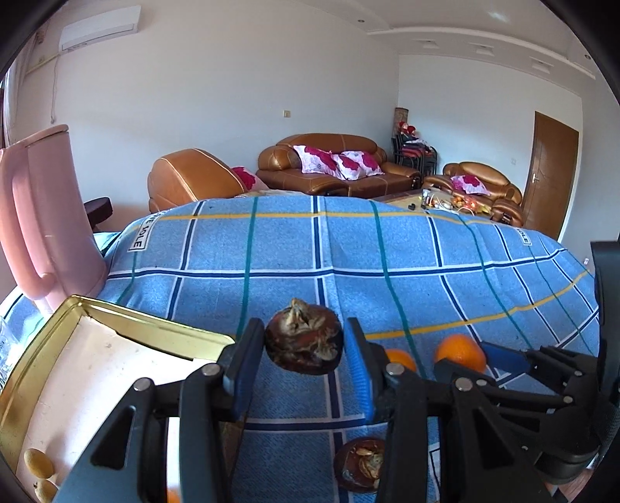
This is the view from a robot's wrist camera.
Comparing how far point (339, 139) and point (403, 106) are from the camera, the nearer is point (339, 139).
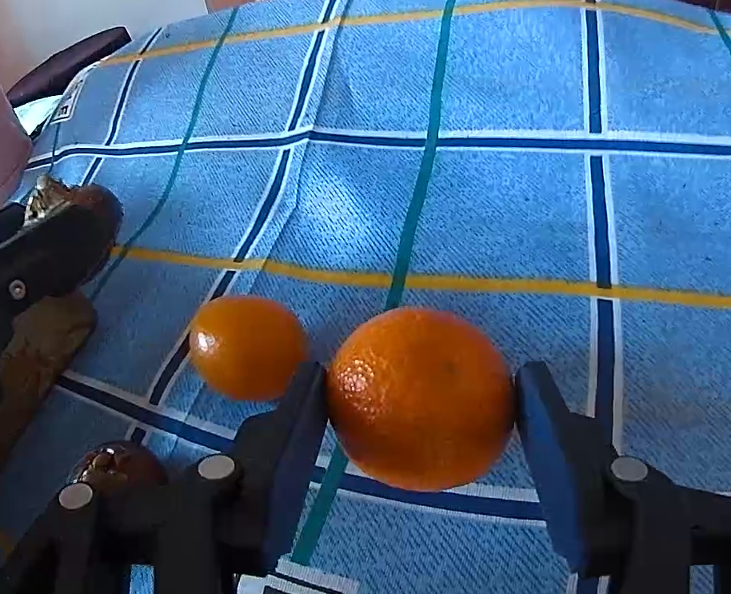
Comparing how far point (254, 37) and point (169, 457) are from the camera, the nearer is point (169, 457).
